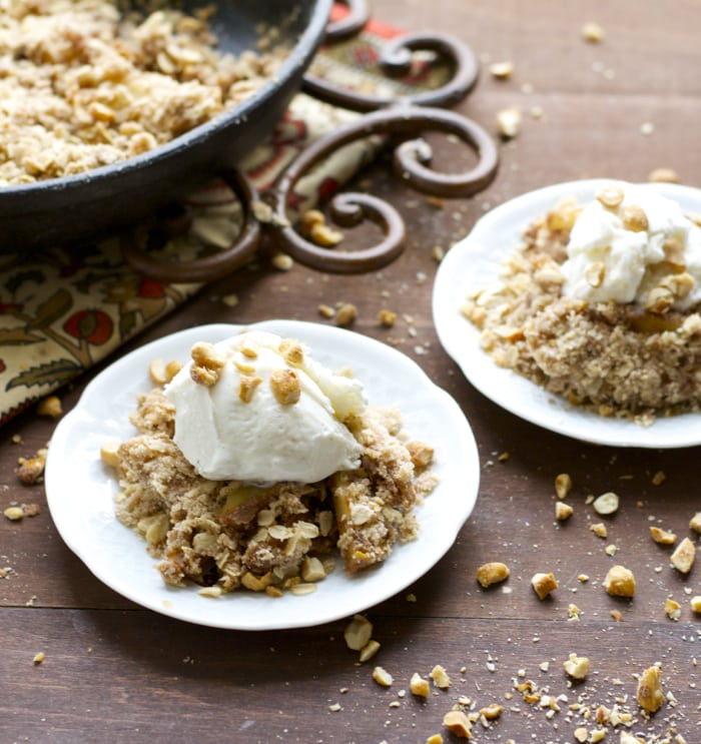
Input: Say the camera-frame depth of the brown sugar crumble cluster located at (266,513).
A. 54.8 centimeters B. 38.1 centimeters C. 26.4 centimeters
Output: A.
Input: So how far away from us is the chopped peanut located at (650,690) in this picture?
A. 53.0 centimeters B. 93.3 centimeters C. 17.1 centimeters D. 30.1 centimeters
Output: A.
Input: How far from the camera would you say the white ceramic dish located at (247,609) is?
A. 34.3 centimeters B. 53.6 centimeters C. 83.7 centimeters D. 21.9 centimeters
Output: B.
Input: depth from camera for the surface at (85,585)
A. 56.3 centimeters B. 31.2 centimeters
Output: A.
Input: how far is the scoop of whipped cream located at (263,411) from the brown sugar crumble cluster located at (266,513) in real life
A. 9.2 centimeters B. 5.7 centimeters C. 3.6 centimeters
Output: C.
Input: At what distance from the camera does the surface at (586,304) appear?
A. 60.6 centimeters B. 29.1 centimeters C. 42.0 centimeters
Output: A.
